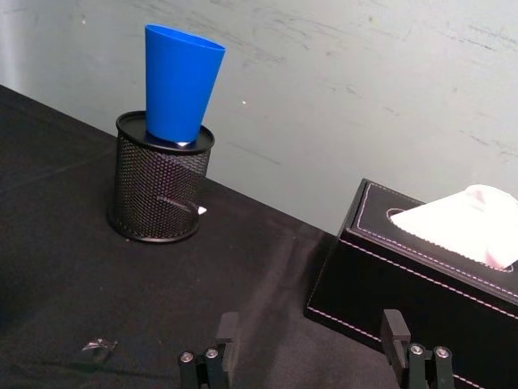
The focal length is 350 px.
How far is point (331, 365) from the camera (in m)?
0.274
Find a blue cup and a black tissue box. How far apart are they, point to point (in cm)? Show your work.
Blue cup: pixel (183, 61), depth ≈ 26.2 cm
Black tissue box: pixel (503, 320), depth ≈ 25.4 cm
Difference across the image ≈ 30.3 cm
Depth difference = 26.2 - 25.4 = 0.8 cm
Total distance = sqrt(difference across the image^2 + depth difference^2) = sqrt(30.3^2 + 0.8^2) = 30.3 cm
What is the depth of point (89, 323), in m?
0.240
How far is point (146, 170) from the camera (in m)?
0.290
